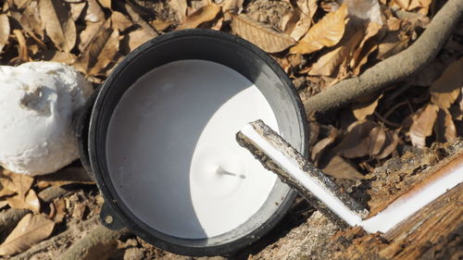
In this picture, how far from the camera is the white liquid in bucket at (188,149)?
(a) 171.1 centimeters
(b) 100.1 centimeters
(c) 58.5 centimeters

c

Could you check if the sunlit leaf at (260,34) is closer to the camera than 30 centimeters?
(a) No
(b) Yes

a

closer one? the point at (218,144) / the point at (458,213)
(a) the point at (218,144)
(b) the point at (458,213)

b

what is distance between the sunlit leaf at (260,34) and the black plastic bucket at (171,54)
(a) 20.4 centimeters
(b) 34.1 centimeters
(c) 7.3 centimeters
(d) 12.2 centimeters

c

Does the black plastic bucket at (171,54) fall at a range of less than 90 centimeters from the camera?
(a) No
(b) Yes

b

Give me the range from the camera to the point at (56,51).
(a) 200.7 centimeters
(b) 89.7 centimeters
(c) 134.2 centimeters
(d) 60.0 centimeters

d

the depth at the point at (177,181)?
(a) 125.2 centimeters
(b) 58.1 centimeters
(c) 270.1 centimeters

b

Any idea how far the point at (56,51) is from the white liquid in bucket at (188,149)?
(a) 6.0 centimeters
(b) 12.3 centimeters

b

